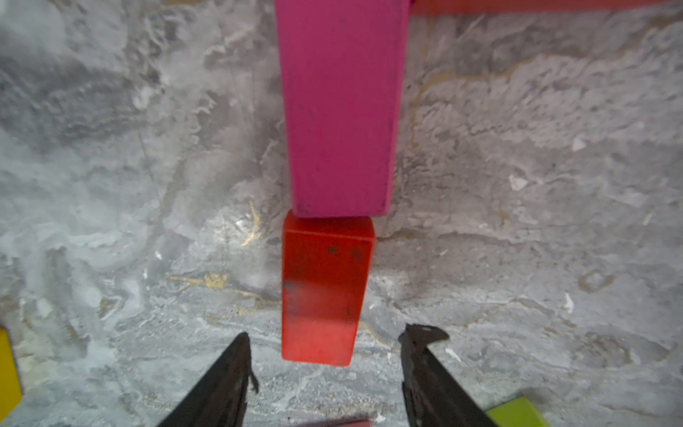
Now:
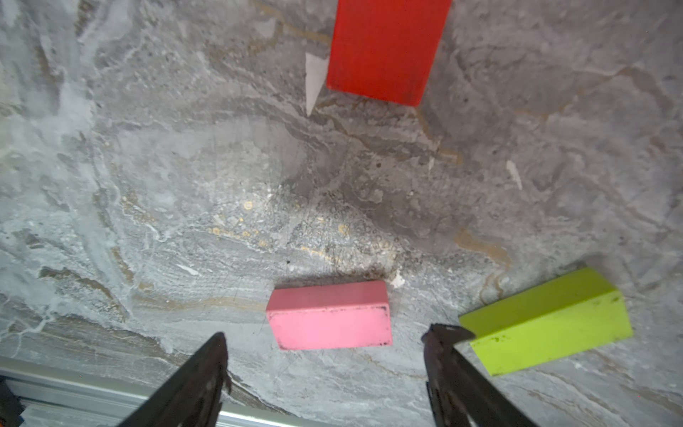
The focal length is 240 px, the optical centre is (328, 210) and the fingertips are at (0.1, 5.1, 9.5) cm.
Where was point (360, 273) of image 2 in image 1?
[348, 417]
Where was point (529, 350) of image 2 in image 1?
out of view
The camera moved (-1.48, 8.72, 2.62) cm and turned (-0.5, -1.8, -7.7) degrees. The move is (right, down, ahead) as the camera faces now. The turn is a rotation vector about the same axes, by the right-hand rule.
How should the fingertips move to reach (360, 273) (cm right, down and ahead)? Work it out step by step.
In image 1: (348, 417)
Lens distortion: small
With the camera's turn undone = (348, 417) rotated by (0.5, 1.8, 7.7) degrees = (328, 415)
Parallax in y = 415 - 273 = 142 px
Pixels from centre = 415 - 210 = 205 px
Depth = (focal length · move down - pixels from centre · move ahead) / parallax = (240 · 8.72 - 205 · 2.62) / 142 = (2092.8 - 537.1) / 142 = 1555.7 / 142 = 11.0 cm
Right of the camera ≈ 1.5 cm
Down from the camera ≈ 2.6 cm
From the fingertips = (right, down, depth) - fingertips = (1.5, 2.6, 11.0) - (0.1, 5.1, 9.5) = (1.4, -2.5, 1.5) cm
Would the fingertips close on that exact spot? no
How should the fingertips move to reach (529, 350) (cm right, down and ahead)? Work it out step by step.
In image 1: out of view, so can't triangulate
Estimated depth ≈ 11.0 cm
Right of the camera ≈ 9.3 cm
Down from the camera ≈ 6.0 cm
From the fingertips = (right, down, depth) - fingertips = (9.3, 6.0, 11.0) - (0.1, 5.1, 9.5) = (9.2, 0.9, 1.5) cm
Would the fingertips close on that exact spot? no
